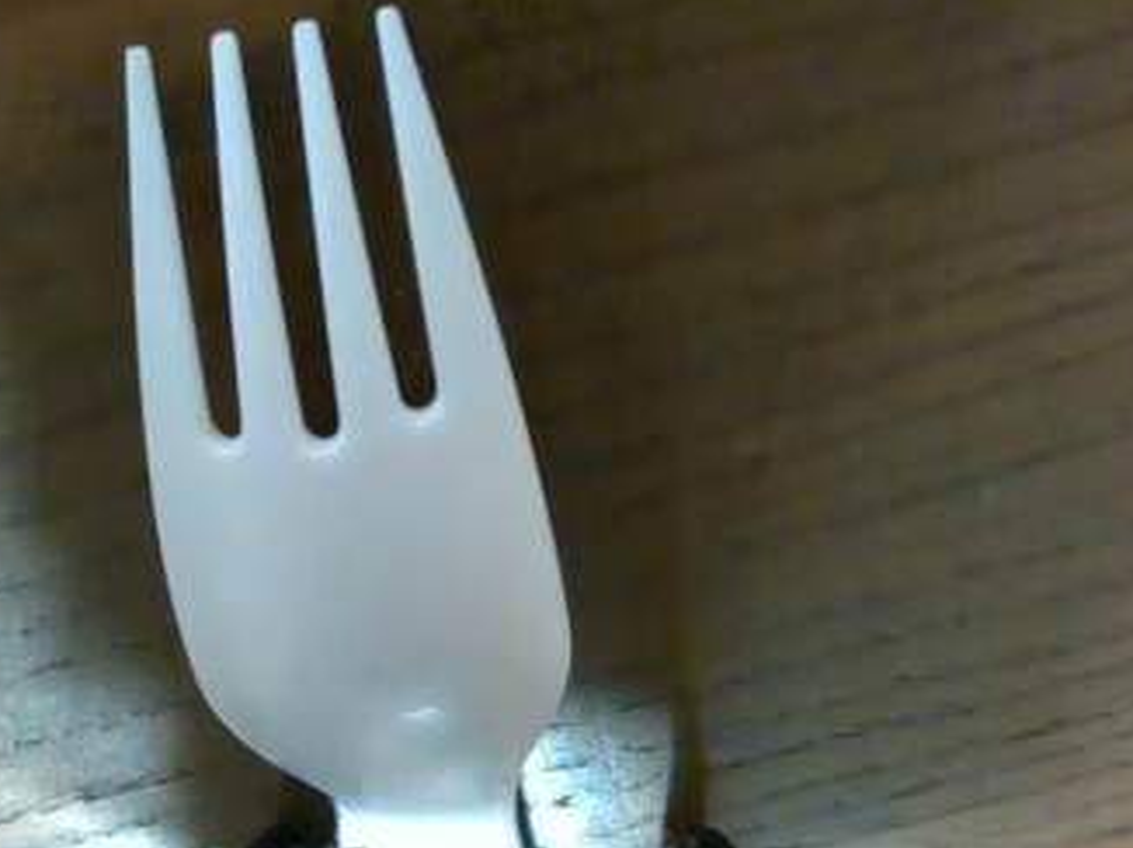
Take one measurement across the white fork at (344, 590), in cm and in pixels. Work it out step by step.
Real size: about 2.7 cm
Edge pixels: (179, 624), (554, 549)
Size in pixels = sqrt((554 - 179)^2 + (624 - 549)^2) = 382 px
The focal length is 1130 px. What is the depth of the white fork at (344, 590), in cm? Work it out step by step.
Distance from the camera = focal length * real size / size in pixels = 1130 * 2.7 / 382 = 8.0 cm
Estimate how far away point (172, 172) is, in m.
0.073
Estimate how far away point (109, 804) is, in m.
0.093
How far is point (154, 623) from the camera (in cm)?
8.6
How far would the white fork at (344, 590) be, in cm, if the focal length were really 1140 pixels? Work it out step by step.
Distance from the camera = focal length * real size / size in pixels = 1140 * 2.7 / 382 = 8.1 cm
